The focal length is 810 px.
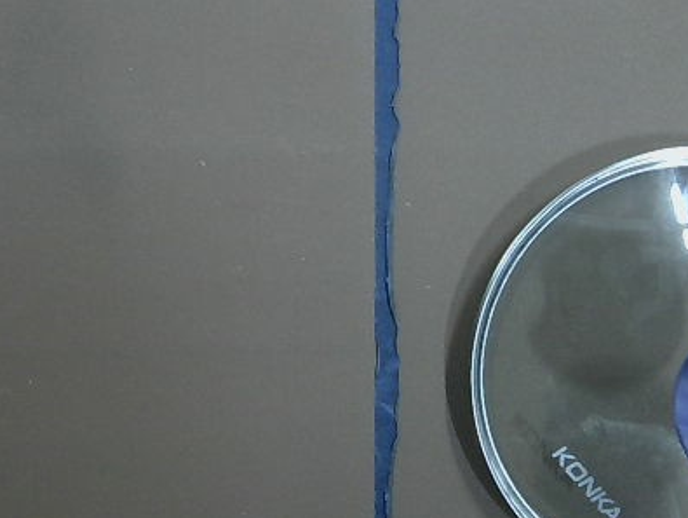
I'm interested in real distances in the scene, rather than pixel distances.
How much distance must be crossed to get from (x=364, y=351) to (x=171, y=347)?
7.4cm

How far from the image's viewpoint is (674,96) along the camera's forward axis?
0.32m

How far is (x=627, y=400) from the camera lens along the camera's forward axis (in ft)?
1.07

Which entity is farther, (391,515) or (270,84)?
(391,515)

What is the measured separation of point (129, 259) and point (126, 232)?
0.033 feet

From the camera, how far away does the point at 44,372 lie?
1.001 feet

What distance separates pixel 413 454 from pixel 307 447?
4.2 centimetres

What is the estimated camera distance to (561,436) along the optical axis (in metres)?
0.33

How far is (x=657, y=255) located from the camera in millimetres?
321

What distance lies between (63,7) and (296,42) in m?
0.09

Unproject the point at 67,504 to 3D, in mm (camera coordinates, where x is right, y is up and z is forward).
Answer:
(-106, -94, 311)

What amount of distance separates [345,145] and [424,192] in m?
0.04

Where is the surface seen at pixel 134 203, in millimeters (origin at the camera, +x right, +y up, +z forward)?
(-79, 21, 302)

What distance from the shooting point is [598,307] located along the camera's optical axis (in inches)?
12.66

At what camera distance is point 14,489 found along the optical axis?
309mm

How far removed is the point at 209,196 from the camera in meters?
0.30

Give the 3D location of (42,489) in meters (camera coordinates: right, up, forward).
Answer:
(-0.116, -0.088, 0.310)

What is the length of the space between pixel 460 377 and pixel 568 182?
0.09m

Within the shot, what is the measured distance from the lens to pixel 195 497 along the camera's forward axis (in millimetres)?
316
